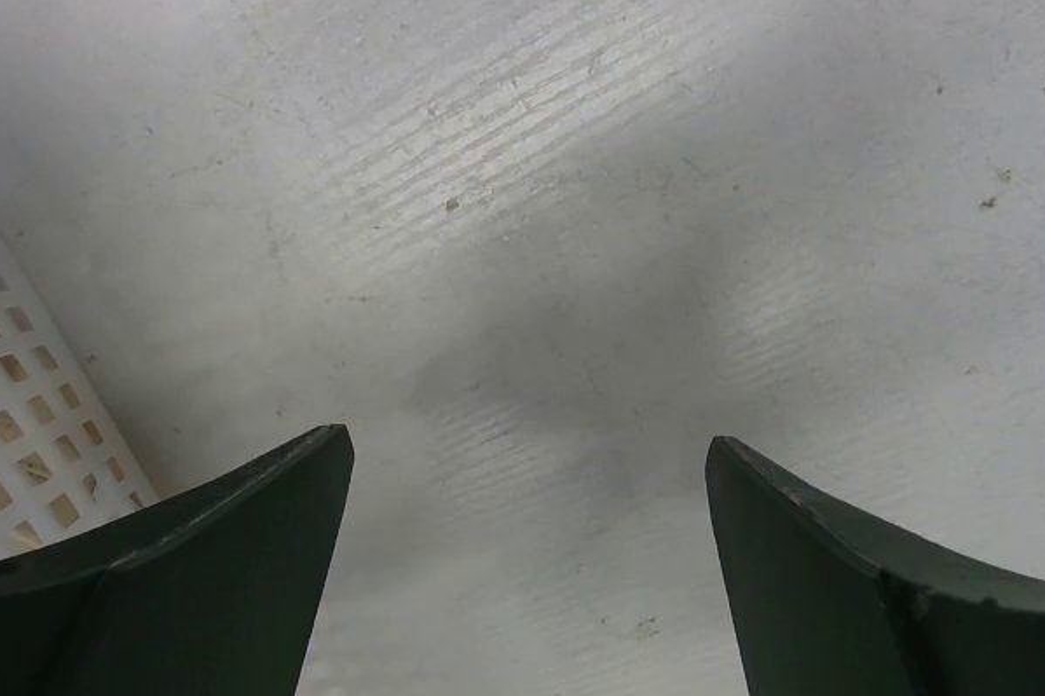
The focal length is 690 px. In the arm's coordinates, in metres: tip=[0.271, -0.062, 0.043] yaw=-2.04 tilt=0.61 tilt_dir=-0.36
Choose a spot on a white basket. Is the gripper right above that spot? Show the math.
White basket: pixel (68, 475)
Going straight down, the gripper lands at: (539, 402)
Error right in the image ≈ -0.107 m
Error up in the image ≈ -0.010 m
Image right, in the arm's axes = (cos(yaw), sin(yaw)) = (cos(-2.04), sin(-2.04)) = (-0.452, -0.892)
Image up, in the arm's axes = (-sin(yaw), cos(yaw)) = (0.892, -0.452)
Move = error right × image right + error up × image up = -0.107 × (-0.452, -0.892) + (-0.010) × (0.892, -0.452) = (0.039, 0.100) m
Goal = tip + move = (0.271, -0.062) + (0.039, 0.100) = (0.310, 0.038) m
Distance to move = √(0.039² + 0.100²) = 0.107 m
Lined up (within 0.02 m)? 0.107 ≥ 0.02, so no
